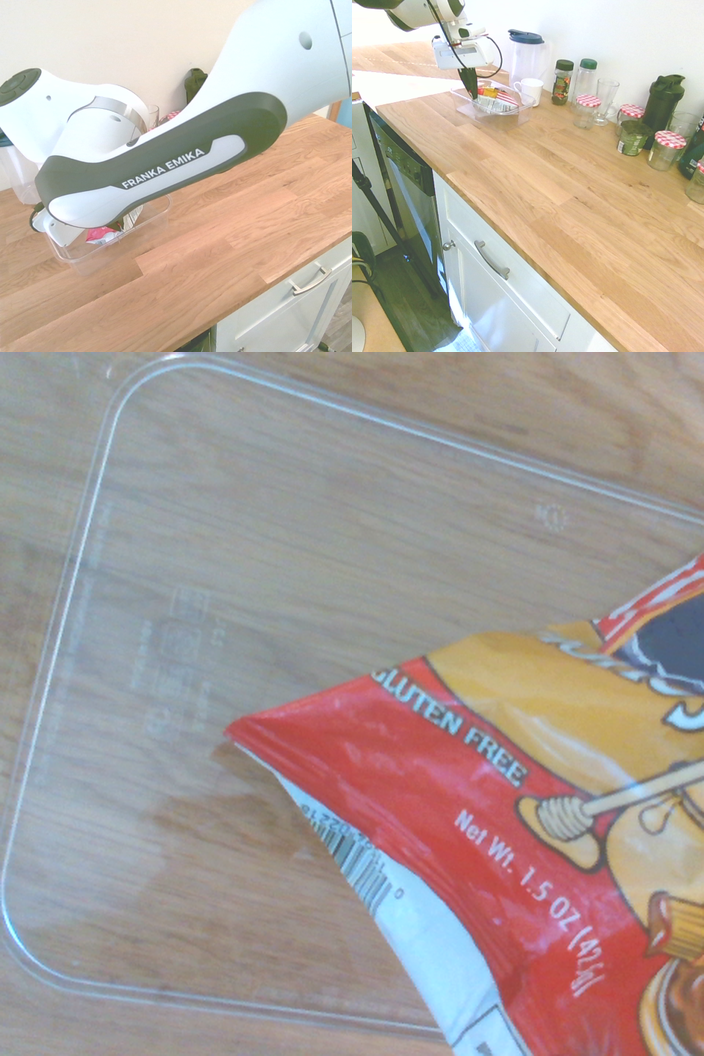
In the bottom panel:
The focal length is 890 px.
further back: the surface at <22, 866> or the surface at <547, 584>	the surface at <547, 584>
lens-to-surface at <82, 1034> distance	202 mm
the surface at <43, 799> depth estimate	206 mm
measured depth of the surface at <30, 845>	204 mm
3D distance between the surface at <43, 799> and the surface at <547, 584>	138 mm
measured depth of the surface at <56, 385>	216 mm
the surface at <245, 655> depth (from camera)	219 mm
